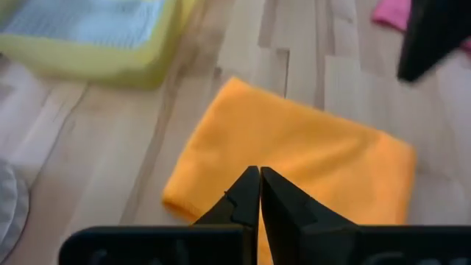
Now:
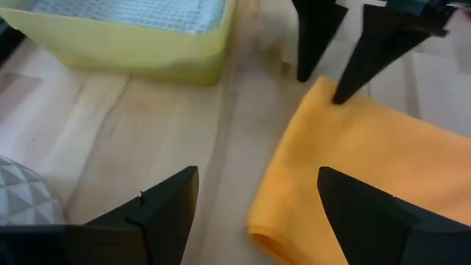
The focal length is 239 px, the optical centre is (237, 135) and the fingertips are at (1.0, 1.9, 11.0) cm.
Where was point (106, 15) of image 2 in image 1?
[69, 34]
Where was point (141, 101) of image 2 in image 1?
[97, 103]
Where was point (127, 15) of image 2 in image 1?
[86, 33]
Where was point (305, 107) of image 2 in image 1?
[215, 104]
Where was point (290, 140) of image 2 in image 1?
[200, 129]
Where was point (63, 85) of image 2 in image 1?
[33, 91]
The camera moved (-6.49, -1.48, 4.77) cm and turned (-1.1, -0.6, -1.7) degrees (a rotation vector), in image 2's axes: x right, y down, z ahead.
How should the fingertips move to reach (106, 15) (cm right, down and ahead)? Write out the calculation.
In image 1: (69, 34)
Lens distortion: small
Corrected for the turn = (69, 34) rotated by (1.1, 0.6, 1.7) degrees = (74, 24)
Parallax in x = 74 - 106 = -32 px
Pixels from centre = 74 - 237 = -163 px
Depth = (focal length * move right - pixels from centre * move ahead) / parallax = (239 * (-6.49) - (-163) * 4.77) / (-32) = (-1551.11 - (-777.51)) / (-32) = -773.6 / (-32) = 24.2 cm
Right of the camera ≈ -13.5 cm
Down from the camera ≈ -12.3 cm
From the fingertips = (right, down, depth) - fingertips = (-13.5, -12.3, 24.2) - (1.0, 1.9, 11.0) = (-14.5, -14.2, 13.2) cm
Between the fingers? no
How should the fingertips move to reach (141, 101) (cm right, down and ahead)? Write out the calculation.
In image 1: (97, 103)
Lens distortion: small
Corrected for the turn = (97, 103) rotated by (1.1, 0.6, 1.7) degrees = (101, 94)
Parallax in x = 101 - 141 = -40 px
Pixels from centre = 101 - 237 = -136 px
Depth = (focal length * move right - pixels from centre * move ahead) / parallax = (239 * (-6.49) - (-136) * 4.77) / (-40) = (-1551.11 - (-648.72)) / (-40) = -902.39 / (-40) = 22.6 cm
Right of the camera = (x - centre x) * depth / focal length = (141 - 237) * 22.6 / 239 = -9.1 cm
Down from the camera = (y - centre y) * depth / focal length = (101 - 135) * 22.6 / 239 = -3.2 cm
From the fingertips = (right, down, depth) - fingertips = (-9.1, -3.2, 22.6) - (1.0, 1.9, 11.0) = (-10.1, -5.1, 11.6) cm
Between the fingers? no
